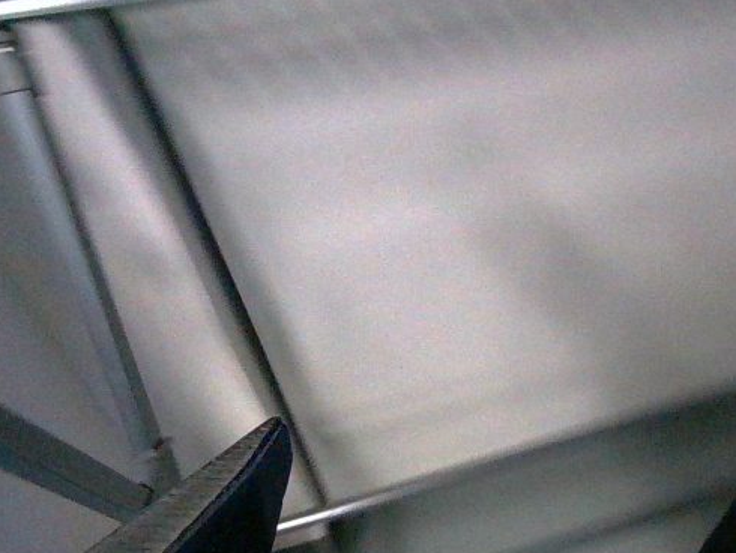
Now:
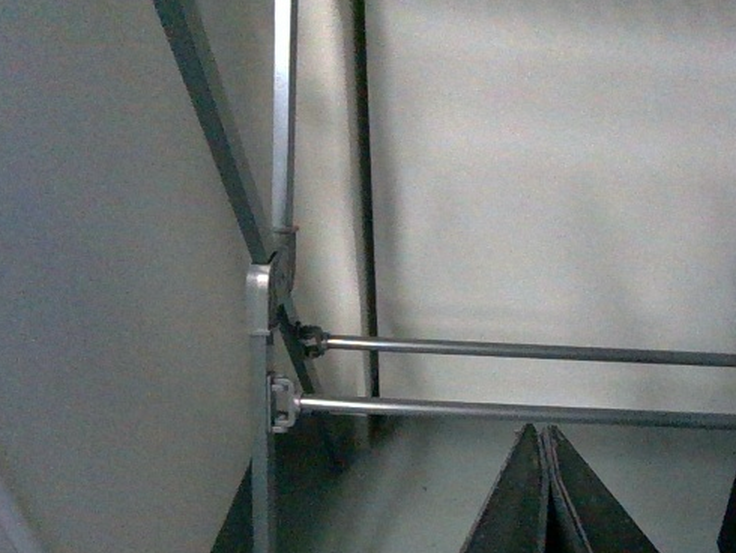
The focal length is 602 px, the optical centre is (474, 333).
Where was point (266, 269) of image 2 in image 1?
hidden
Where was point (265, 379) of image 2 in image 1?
out of view
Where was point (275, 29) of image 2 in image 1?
[59, 236]
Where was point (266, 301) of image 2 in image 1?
hidden
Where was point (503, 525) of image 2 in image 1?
on the gripper
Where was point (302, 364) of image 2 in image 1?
out of view
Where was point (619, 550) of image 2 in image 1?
on the gripper
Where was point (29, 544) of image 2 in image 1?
out of view
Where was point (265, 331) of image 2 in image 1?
out of view
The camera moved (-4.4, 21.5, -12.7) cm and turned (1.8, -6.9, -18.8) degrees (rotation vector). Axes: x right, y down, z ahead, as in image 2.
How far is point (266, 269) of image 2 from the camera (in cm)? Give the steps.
Same point in image 1: hidden, so can't triangulate
Depth ≈ 87.5 cm
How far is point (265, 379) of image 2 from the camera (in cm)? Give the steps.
Same point in image 1: out of view, so can't triangulate
Depth ≈ 90.9 cm
